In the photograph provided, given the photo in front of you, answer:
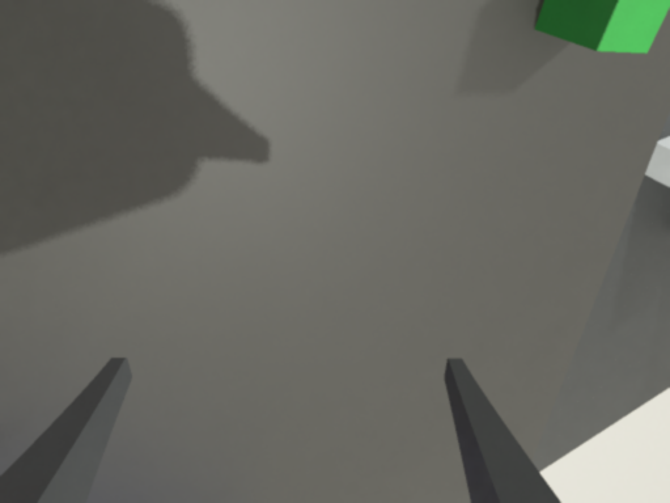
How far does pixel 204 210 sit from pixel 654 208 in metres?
2.806

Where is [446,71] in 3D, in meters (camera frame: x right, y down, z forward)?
(0.045, -0.072, 0.198)

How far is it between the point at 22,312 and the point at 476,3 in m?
0.198

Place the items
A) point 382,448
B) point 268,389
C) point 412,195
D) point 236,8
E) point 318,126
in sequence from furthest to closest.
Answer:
point 382,448 > point 268,389 > point 412,195 > point 318,126 > point 236,8

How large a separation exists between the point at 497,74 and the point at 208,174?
0.129 meters

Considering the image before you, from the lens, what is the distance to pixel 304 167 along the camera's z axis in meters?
0.192

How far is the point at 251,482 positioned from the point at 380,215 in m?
0.195

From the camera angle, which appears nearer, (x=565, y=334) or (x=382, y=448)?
(x=382, y=448)

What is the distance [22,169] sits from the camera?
0.478 feet

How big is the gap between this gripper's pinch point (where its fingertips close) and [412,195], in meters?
0.123

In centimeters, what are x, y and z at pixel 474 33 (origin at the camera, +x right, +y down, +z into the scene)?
(5.4, -8.5, 19.4)

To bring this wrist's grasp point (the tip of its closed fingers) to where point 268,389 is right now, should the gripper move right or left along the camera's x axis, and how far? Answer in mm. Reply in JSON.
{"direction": "left", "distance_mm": 23}

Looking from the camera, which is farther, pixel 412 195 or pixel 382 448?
pixel 382 448

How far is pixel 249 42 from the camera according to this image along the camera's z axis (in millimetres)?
155

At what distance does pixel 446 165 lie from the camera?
229 millimetres

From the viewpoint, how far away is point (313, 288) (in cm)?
23.5

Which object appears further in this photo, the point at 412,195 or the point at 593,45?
the point at 412,195

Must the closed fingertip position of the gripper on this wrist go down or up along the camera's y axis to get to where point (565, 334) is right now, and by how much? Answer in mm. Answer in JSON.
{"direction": "down", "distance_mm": 39}

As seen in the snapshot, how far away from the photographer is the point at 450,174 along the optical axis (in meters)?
0.234

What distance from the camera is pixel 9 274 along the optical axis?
0.162 metres

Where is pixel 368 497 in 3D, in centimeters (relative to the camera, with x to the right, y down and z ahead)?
(2.8, 20.5, 41.4)

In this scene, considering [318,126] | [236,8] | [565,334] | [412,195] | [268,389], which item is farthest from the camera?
[565,334]

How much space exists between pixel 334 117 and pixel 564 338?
0.325 m

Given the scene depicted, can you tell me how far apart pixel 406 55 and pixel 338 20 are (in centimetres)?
3.3

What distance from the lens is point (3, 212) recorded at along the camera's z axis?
15.0 centimetres

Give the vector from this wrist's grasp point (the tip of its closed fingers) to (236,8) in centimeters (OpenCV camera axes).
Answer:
(-1.7, -10.3, 1.6)

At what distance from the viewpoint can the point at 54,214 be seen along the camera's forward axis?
0.157 meters
